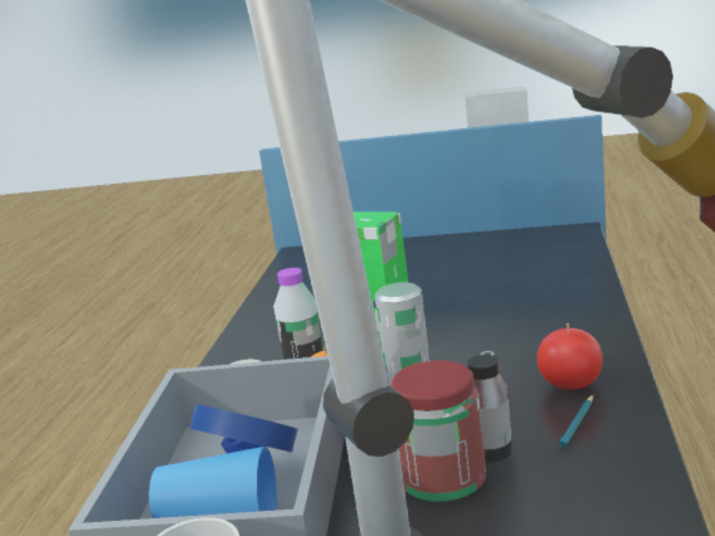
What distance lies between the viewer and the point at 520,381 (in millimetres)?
1033

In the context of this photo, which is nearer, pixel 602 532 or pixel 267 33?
pixel 267 33

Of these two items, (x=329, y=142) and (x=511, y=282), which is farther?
(x=511, y=282)

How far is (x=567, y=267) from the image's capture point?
4.477 ft

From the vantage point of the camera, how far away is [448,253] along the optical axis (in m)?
1.500

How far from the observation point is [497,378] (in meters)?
0.865

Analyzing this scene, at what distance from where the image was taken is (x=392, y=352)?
39.26 inches

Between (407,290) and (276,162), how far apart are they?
2.236 feet

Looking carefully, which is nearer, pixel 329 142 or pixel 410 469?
pixel 329 142

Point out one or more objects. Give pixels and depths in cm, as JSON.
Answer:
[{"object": "bottle", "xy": [492, 407], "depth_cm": 86.1}, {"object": "jar", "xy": [442, 432], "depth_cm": 79.6}, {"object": "pencil", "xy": [575, 423], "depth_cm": 91.6}]

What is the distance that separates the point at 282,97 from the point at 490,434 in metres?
0.442

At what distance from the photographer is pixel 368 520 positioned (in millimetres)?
695

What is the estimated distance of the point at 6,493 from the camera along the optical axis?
2242mm

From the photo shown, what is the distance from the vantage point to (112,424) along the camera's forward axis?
252.5 cm

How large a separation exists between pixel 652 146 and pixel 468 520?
36.6cm

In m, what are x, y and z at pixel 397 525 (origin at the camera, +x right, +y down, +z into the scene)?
(0.031, 0.204, 0.697)

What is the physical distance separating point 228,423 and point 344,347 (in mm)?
230

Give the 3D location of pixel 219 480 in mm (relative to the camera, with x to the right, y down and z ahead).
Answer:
(-124, 191, 790)
